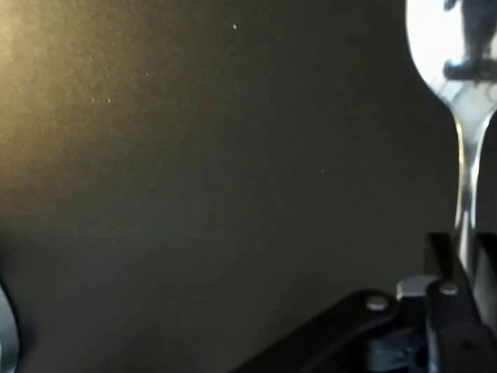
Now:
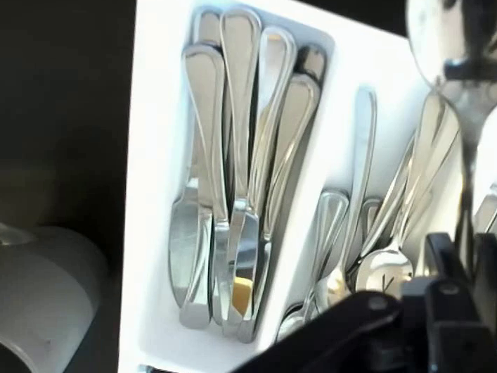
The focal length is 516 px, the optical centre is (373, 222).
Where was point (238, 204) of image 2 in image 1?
out of view
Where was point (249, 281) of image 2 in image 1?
out of view
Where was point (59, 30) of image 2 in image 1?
[156, 334]
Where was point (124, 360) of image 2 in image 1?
out of view
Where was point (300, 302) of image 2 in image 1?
out of view
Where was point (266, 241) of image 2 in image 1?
out of view
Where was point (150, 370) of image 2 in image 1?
out of view
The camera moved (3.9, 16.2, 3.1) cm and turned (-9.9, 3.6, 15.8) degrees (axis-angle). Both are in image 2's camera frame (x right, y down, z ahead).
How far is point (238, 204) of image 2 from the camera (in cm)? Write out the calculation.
Same point in image 1: out of view, so can't triangulate
Estimated depth ~ 32.7 cm
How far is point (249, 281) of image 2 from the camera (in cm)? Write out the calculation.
Same point in image 1: out of view, so can't triangulate
Estimated depth ~ 36.1 cm
